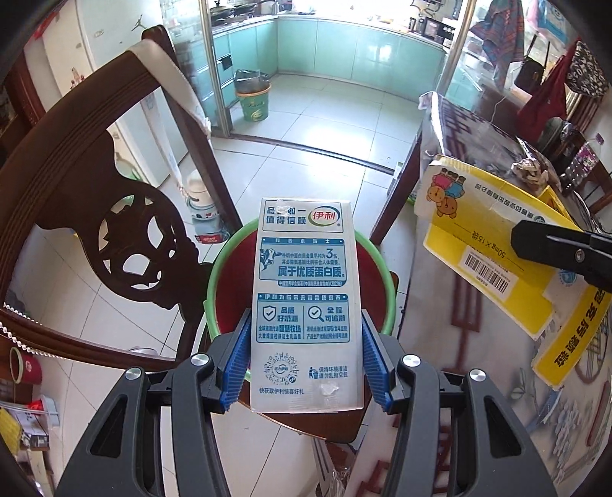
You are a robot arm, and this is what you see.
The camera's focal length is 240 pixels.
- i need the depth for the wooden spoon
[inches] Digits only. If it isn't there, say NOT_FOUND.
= NOT_FOUND
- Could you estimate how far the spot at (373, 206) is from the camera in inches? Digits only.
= 46.9
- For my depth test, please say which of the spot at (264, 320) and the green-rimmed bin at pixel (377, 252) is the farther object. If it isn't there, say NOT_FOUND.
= green-rimmed bin at pixel (377, 252)
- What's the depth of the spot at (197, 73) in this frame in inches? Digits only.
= 40.1
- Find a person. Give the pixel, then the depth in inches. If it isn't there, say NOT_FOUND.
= NOT_FOUND
